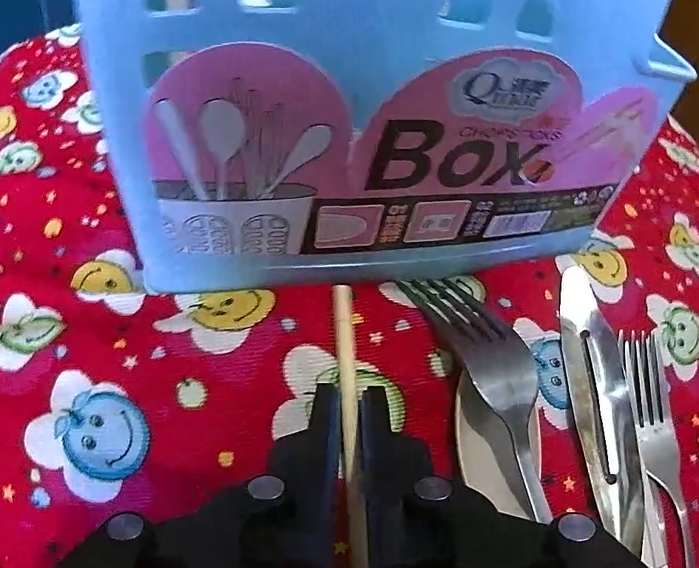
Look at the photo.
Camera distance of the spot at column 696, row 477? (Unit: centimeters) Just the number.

12.5

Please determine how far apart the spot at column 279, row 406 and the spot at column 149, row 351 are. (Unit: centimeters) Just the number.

4.2

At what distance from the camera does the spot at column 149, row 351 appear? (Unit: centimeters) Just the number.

12.5

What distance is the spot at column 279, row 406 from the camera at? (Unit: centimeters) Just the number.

12.0

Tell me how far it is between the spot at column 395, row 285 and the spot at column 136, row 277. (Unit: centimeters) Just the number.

9.6

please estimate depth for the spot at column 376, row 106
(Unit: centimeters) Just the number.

9.9

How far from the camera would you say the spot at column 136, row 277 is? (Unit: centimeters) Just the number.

15.9

